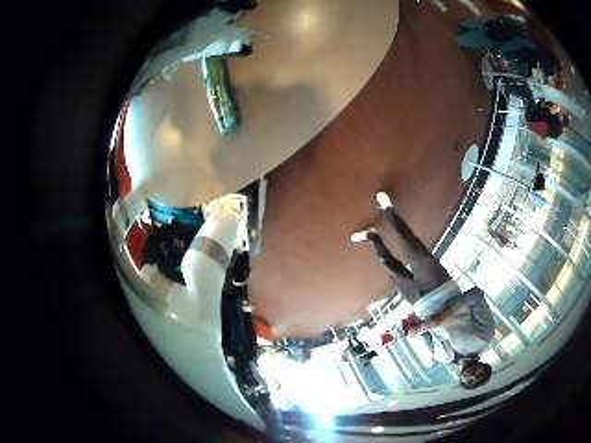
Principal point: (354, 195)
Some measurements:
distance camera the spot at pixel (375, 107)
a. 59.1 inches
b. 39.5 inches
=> b
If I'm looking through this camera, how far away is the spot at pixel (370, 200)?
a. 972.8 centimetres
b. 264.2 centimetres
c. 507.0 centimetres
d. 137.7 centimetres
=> d
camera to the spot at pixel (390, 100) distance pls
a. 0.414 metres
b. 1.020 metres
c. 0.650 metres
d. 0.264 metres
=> b
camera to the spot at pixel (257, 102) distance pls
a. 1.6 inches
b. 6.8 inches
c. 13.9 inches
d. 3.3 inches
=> b
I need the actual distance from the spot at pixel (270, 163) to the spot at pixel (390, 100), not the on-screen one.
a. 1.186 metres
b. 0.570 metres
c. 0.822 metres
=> a
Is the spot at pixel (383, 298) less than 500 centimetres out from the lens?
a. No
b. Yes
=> b
